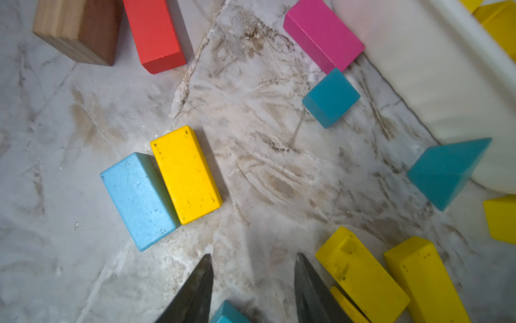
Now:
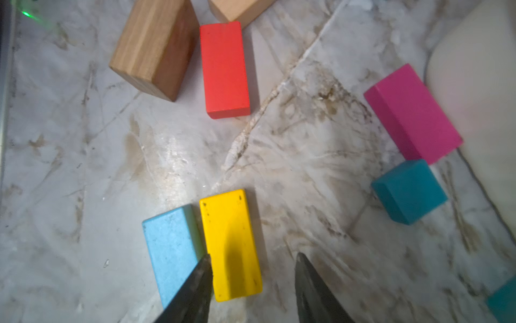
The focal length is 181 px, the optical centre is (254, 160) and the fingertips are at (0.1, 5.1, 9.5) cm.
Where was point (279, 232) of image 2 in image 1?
[231, 160]
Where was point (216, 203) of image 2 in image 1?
[165, 141]
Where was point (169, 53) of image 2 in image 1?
[92, 12]
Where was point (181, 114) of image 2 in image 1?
[121, 76]
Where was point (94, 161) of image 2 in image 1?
[43, 135]
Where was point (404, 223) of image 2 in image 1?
[332, 126]
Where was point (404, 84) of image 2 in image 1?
[309, 7]
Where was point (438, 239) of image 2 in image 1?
[363, 135]
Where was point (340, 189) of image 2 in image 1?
[277, 112]
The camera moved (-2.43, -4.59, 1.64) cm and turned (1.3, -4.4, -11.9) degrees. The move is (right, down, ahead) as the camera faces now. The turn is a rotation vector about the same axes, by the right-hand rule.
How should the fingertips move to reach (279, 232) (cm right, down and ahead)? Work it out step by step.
In image 1: (231, 160)
Lens distortion: small
Corrected for the turn = (231, 160) rotated by (-1.3, 4.4, 11.9) degrees = (245, 161)
Disparity in y = 161 − 232 = -71 px
Pixels from centre = 161 − 160 = 1 px
Depth = (focal length × move down − pixels from centre × move ahead) / disparity = (181 × (-4.59) − 1 × 1.64) / (-71) = (-830.79 − 1.64) / (-71) = -832.43 / (-71) = 11.7 cm
Right of the camera ≈ 1.6 cm
Down from the camera ≈ 4.3 cm
From the fingertips = (right, down, depth) − fingertips = (1.6, 4.3, 11.7) − (0.1, 5.1, 9.5) = (1.5, -0.8, 2.2) cm
If I closed now, would that point be between the fingertips? no
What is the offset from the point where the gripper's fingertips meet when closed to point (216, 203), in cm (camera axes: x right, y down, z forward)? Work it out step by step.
In image 1: (165, 141)
Lens distortion: small
Corrected for the turn = (165, 141) rotated by (-1.3, 4.4, 11.9) degrees = (187, 130)
Disparity in y = 130 − 203 = -73 px
Pixels from centre = 130 − 160 = -30 px
Depth = (focal length × move down − pixels from centre × move ahead) / disparity = (181 × (-4.59) − (-30) × 1.64) / (-73) = (-830.79 − (-49.2)) / (-73) = -781.59 / (-73) = 10.7 cm
Right of the camera = (x − centre x) × depth / focal length = (216 − 254) × 10.7 / 181 = -2.2 cm
Down from the camera = (y − centre y) × depth / focal length = (203 − 160) × 10.7 / 181 = 2.5 cm
From the fingertips = (right, down, depth) − fingertips = (-2.2, 2.5, 10.7) − (0.1, 5.1, 9.5) = (-2.3, -2.6, 1.2) cm
If I closed now, would that point be between the fingertips? no
